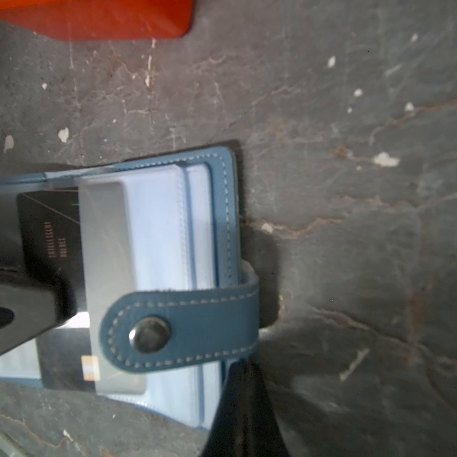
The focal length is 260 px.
Given the half-seated credit card at (x=50, y=237) and the card holder at (x=225, y=218), the closer one to the gripper is the card holder.
